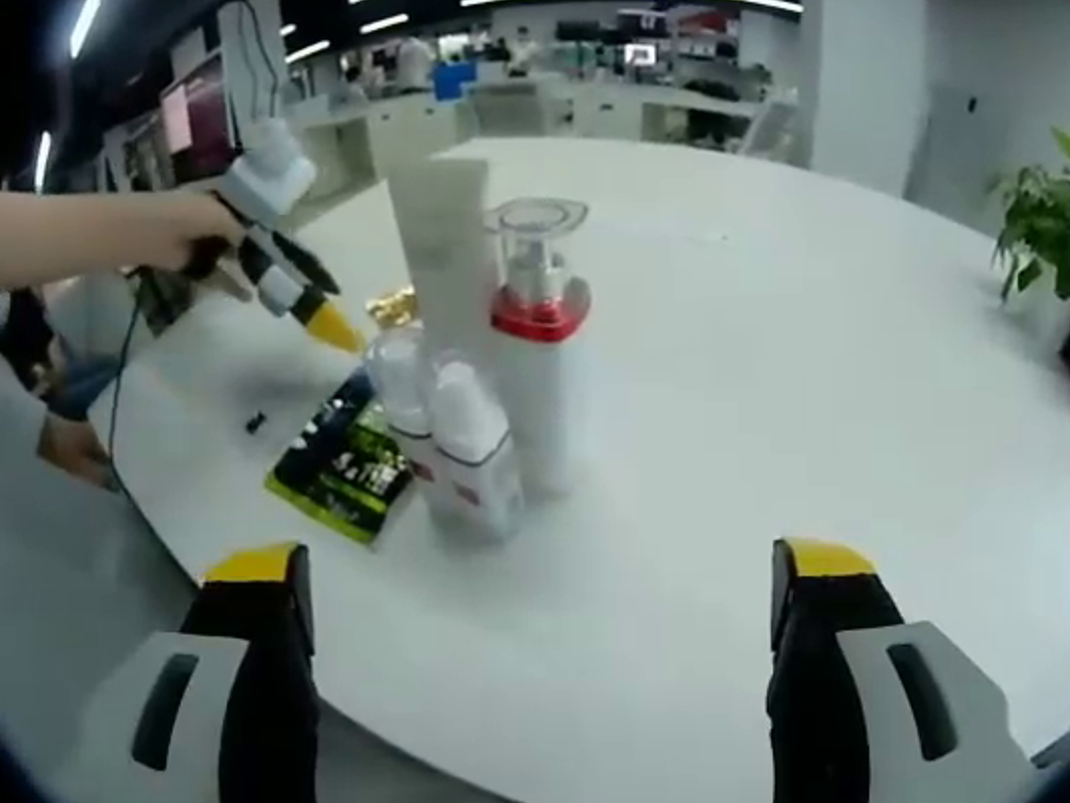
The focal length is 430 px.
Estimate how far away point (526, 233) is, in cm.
15.7
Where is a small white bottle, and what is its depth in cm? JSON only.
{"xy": [470, 420], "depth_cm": 16.9}
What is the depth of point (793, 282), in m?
0.429
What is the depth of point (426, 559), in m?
0.222
